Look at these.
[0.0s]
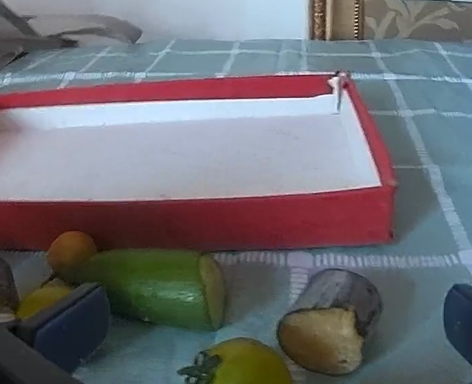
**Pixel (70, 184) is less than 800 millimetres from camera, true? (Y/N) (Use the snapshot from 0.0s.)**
Y.

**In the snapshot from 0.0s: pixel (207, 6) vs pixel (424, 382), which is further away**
Pixel (207, 6).

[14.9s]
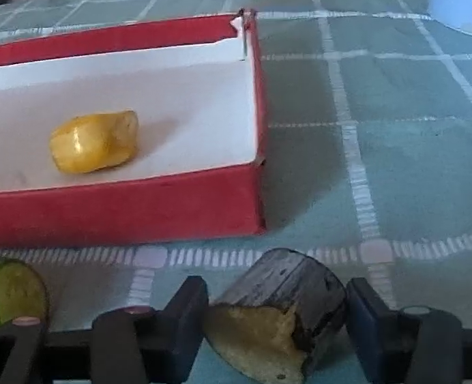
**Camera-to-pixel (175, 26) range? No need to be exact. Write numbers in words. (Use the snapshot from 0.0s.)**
Eight hundred fifty-nine millimetres.

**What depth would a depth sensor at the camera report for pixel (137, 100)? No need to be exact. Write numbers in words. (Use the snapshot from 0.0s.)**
Four hundred twenty-two millimetres.

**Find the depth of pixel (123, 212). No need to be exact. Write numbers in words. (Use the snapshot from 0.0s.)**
Two hundred fifty-two millimetres.

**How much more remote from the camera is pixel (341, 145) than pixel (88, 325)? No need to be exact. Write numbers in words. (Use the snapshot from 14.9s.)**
Eighty-nine millimetres.

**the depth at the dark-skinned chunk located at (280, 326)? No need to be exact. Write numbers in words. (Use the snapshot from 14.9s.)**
One hundred twenty millimetres.

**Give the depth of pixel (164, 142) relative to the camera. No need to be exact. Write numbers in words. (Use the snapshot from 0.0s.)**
Three hundred eighty-six millimetres.

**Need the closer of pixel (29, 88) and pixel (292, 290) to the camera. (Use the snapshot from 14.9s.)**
Pixel (292, 290).

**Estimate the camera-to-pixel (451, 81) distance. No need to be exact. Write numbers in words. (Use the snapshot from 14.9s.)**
Three hundred twenty-five millimetres.

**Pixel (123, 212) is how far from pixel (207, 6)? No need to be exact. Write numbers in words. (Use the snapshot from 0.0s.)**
Six hundred seventy-one millimetres.

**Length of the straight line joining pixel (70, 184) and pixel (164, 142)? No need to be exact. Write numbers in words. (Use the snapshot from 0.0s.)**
Eighty-three millimetres.

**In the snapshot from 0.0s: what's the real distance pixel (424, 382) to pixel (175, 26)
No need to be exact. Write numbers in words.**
Seven hundred eighty-nine millimetres.

